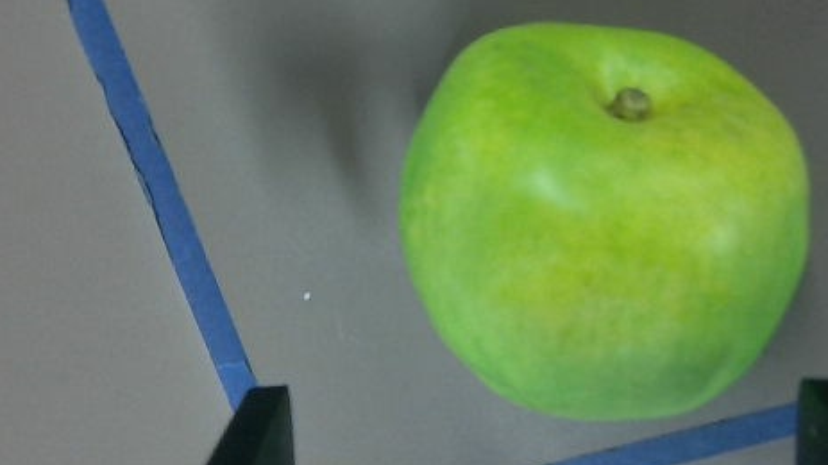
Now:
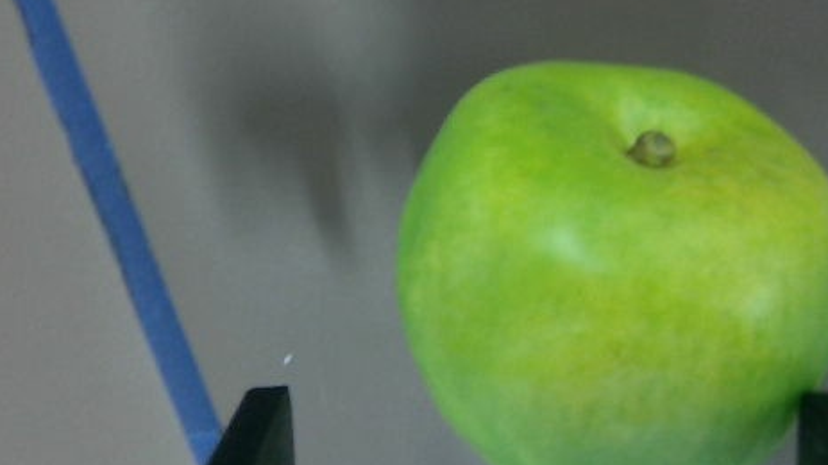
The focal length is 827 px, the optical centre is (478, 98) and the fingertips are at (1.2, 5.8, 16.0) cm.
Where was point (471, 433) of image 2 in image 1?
[463, 352]
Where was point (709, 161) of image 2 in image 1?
[680, 116]
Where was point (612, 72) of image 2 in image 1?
[597, 33]
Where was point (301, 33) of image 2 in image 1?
out of view
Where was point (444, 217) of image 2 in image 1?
[438, 161]
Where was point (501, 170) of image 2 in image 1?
[488, 120]
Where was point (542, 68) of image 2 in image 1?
[531, 29]
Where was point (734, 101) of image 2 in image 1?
[710, 61]
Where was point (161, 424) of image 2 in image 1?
[193, 354]
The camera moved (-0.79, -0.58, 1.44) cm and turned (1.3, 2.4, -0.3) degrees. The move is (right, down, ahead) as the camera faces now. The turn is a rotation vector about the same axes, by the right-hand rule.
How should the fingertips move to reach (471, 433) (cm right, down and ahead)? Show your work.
Match in image 1: (463, 352)
Lens distortion: small
With the camera's turn undone = (463, 352) rotated by (-1.3, -2.4, 0.3) degrees = (427, 373)
Shift in y = 373 - 433 = -60 px
Pixels from centre = 373 - 98 = 275 px
Depth = (focal length * move down - pixels from centre * move ahead) / shift = (827 * (-0.58) - 275 * 1.44) / (-60) = (-479.66 - 396) / (-60) = -875.66 / (-60) = 14.6 cm
Right of the camera = (x - centre x) * depth / focal length = (471 - 478) * 14.6 / 827 = -0.1 cm
Down from the camera = (y - centre y) * depth / focal length = (433 - 98) * 14.6 / 827 = 5.9 cm
Offset = (right, down, depth) - fingertips = (-0.1, 5.9, 14.6) - (1.2, 5.8, 16.0) = (-1.3, 0.1, -1.4) cm
Would closing now pinch that exact spot? yes
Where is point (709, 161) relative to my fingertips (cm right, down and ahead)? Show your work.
Match in image 1: (680, 116)
Lens distortion: small
With the camera's turn undone = (680, 116) rotated by (-1.3, -2.4, 0.3) degrees = (644, 135)
Shift in x = 644 - 709 = -65 px
Pixels from centre = 644 - 478 = 166 px
Depth = (focal length * move right - pixels from centre * move ahead) / shift = (827 * (-0.79) - 166 * 1.44) / (-65) = (-653.33 - 239.04) / (-65) = -892.37 / (-65) = 13.7 cm
Right of the camera = (x - centre x) * depth / focal length = (709 - 478) * 13.7 / 827 = 3.8 cm
Down from the camera = (y - centre y) * depth / focal length = (161 - 98) * 13.7 / 827 = 1.0 cm
Offset = (right, down, depth) - fingertips = (3.8, 1.0, 13.7) - (1.2, 5.8, 16.0) = (2.6, -4.8, -2.3) cm
Would closing now pinch that exact spot? no
